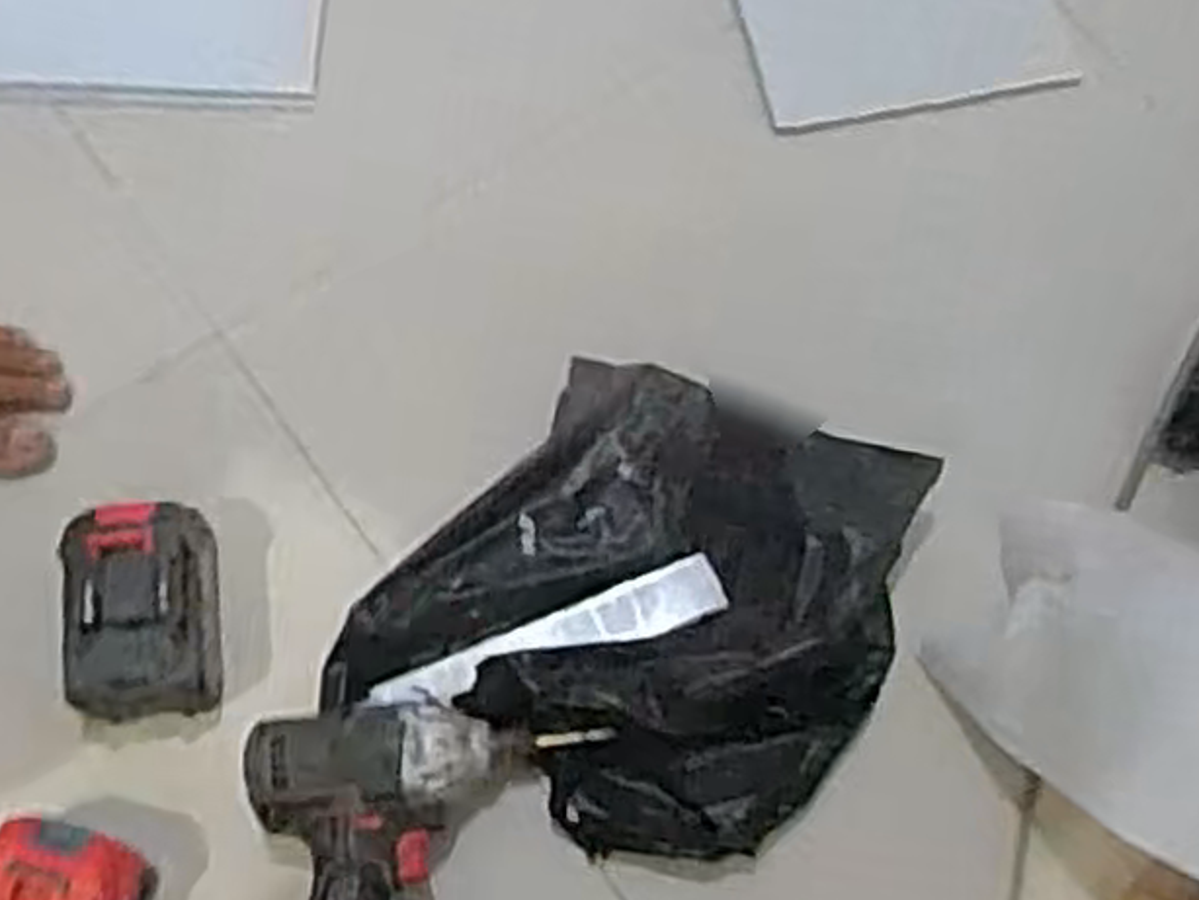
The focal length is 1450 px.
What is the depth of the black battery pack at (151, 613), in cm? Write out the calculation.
Endpoints: (137, 502), (137, 722)
Actual size ~ 12.4 cm
Size in pixels = 722 - 502 = 220 px
Depth = focal length * actual size / size in pixels = 1450 * 12.4 / 220 = 81.7 cm
